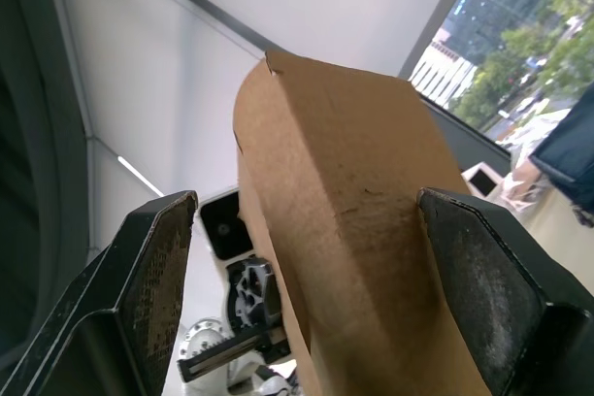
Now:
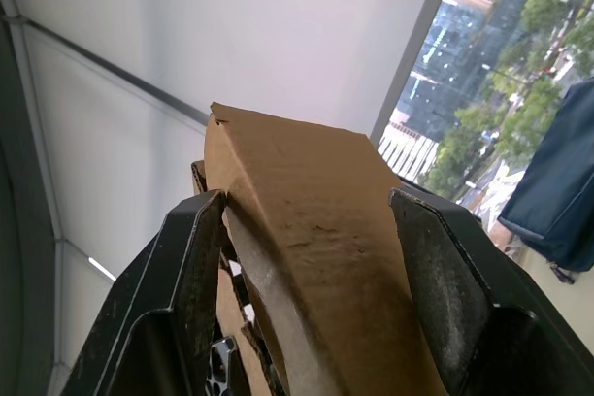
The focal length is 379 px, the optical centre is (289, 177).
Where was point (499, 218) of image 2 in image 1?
[531, 156]
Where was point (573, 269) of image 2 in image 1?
out of view
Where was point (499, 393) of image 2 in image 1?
on the gripper
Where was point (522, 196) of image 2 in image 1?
[560, 137]
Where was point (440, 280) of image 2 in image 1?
on the gripper
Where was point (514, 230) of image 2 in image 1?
[544, 170]
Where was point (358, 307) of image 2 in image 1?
moved
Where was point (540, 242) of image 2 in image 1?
[568, 184]
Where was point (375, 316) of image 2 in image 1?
moved
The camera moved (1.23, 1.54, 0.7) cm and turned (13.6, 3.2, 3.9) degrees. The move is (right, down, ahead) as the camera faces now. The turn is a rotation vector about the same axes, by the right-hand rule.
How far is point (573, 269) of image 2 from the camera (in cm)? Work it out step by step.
In image 1: out of view, so can't triangulate
Depth ≈ 39.6 cm
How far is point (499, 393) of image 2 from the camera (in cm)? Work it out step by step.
In image 1: it moves with the camera, so can't triangulate
Depth ≈ 6.4 cm
